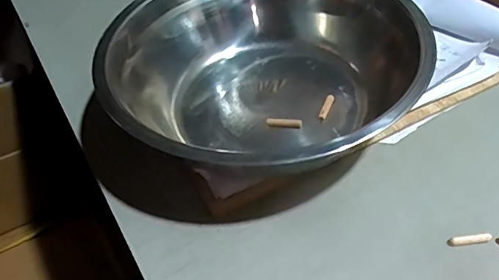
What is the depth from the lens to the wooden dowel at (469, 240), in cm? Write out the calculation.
Edges: (446, 243), (492, 237)
Actual span across the line of sight ≈ 3.3 cm
Apparent span = √((492 - 446)² + (243 - 237)²) = 46 px
Focal length ≈ 460 px
Depth = focal length · actual span / apparent span = 460 · 3.3 / 46 = 33.0 cm
